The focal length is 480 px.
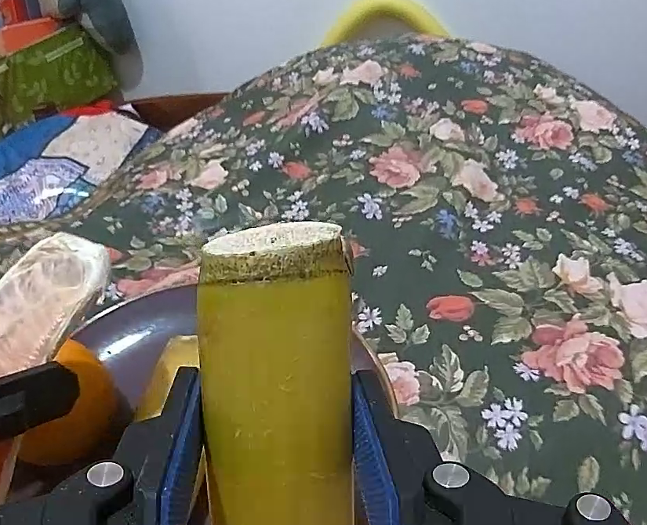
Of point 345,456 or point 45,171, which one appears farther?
point 45,171

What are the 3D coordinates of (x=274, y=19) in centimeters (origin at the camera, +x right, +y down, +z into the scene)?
(-13.6, -74.6, 135.2)

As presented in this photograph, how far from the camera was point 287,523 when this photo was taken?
95mm

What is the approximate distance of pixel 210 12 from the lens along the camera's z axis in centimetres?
138.3

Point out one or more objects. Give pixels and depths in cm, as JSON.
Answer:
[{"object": "cane", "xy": [274, 421], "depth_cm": 9.6}]

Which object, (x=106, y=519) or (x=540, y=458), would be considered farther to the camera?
(x=540, y=458)

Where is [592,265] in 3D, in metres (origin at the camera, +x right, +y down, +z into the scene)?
(0.184, 0.001, 0.294)

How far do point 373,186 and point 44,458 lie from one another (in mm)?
296

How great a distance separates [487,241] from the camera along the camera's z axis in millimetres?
326

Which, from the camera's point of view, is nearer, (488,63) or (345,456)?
(345,456)

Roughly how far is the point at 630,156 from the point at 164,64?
61.16 inches

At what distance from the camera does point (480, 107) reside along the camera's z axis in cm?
45.9

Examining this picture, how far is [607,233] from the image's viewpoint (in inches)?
12.83

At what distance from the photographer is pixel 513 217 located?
344 mm

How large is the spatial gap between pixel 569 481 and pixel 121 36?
5.620 ft

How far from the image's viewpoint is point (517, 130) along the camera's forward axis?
0.43 meters

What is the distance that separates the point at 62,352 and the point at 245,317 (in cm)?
14.6

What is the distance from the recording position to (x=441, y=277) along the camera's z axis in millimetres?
295
